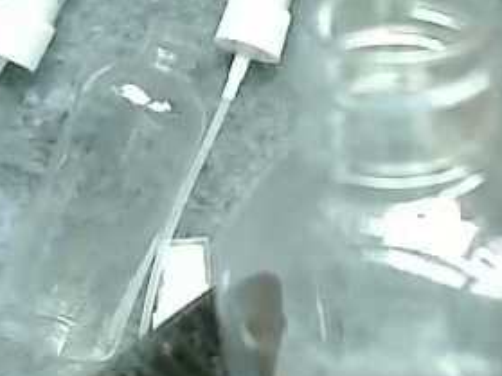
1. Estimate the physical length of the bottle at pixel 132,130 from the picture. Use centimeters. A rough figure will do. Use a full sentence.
The longest side of the bottle at pixel 132,130 is approximately 11 cm.
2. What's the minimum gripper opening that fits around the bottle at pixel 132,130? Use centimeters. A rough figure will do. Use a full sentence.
The estimated width of the bottle at pixel 132,130 is 4 cm.
